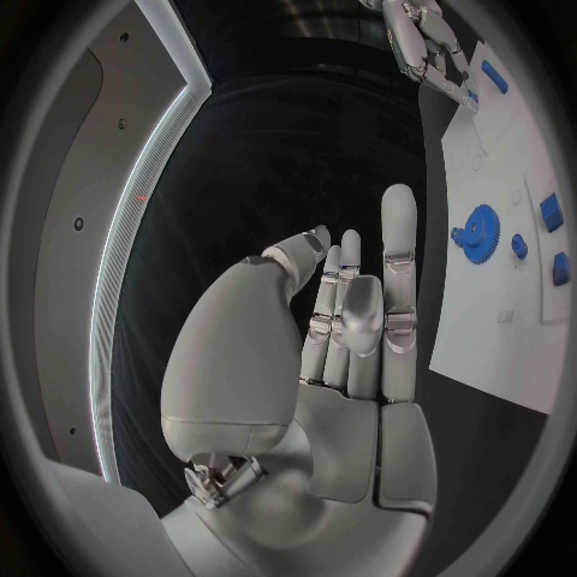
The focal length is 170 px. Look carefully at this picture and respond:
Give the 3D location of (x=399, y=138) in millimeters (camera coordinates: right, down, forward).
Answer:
(483, -539, 514)

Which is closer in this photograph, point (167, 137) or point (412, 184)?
point (412, 184)

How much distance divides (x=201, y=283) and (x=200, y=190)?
39.9 centimetres

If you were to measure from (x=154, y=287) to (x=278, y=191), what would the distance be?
79.0 centimetres

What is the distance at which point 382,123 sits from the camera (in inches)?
20.80

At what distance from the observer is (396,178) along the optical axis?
0.513 metres

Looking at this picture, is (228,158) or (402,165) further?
(228,158)

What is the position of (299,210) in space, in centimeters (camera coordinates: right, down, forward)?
(3.3, -23.4, 58.0)

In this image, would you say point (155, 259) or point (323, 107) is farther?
point (155, 259)

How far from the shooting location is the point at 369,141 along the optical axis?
536 millimetres

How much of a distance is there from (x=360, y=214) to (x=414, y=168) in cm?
32.7

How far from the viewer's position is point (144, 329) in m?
0.733

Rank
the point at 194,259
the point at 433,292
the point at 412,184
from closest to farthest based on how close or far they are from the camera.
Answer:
the point at 433,292, the point at 412,184, the point at 194,259

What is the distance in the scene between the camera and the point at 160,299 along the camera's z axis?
0.715 meters

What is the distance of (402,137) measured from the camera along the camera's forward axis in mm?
514

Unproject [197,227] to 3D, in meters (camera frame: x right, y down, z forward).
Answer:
(-0.444, -0.238, 0.689)

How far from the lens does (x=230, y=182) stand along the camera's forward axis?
0.668m

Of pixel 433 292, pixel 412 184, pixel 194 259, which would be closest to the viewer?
pixel 433 292

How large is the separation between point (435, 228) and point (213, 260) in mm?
746

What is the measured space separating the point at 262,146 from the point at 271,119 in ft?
0.505

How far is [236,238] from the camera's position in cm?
63.1

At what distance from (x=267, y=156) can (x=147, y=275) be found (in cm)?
87.4

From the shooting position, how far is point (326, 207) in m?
0.558
